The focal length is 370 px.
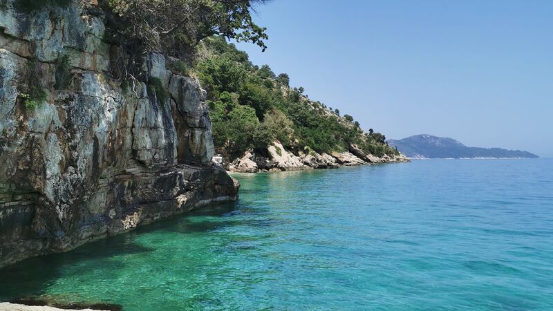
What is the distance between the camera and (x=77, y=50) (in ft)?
50.1

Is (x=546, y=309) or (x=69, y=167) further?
(x=69, y=167)

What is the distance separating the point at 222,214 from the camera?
82.1 ft

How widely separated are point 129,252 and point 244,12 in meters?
20.8

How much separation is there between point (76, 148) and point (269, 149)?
53.5m

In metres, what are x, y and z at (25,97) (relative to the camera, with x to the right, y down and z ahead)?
(-8.34, -1.94, 12.36)

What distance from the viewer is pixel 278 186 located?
41.4 metres

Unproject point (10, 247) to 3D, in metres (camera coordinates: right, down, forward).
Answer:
(-9.10, 3.16, 12.76)

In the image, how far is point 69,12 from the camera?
581 inches

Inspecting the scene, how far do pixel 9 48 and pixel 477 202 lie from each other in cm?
3383

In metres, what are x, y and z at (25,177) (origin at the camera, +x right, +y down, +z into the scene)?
(-8.40, 0.73, 12.49)

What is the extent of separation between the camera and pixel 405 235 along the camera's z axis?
1925 centimetres

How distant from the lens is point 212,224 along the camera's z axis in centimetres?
2162

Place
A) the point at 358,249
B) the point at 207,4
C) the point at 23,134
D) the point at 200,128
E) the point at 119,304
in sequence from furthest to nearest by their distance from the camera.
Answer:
the point at 200,128 → the point at 207,4 → the point at 358,249 → the point at 23,134 → the point at 119,304

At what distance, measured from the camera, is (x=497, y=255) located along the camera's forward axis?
15688 mm

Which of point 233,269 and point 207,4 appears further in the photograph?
point 207,4

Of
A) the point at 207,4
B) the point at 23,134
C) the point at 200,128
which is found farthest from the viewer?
the point at 200,128

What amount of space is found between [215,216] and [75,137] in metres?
11.7

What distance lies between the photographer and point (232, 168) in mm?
62125

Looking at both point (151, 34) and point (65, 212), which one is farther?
point (151, 34)

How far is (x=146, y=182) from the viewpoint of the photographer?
816 inches

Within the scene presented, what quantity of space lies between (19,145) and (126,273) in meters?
5.49

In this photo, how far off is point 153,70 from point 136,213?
27.2 ft
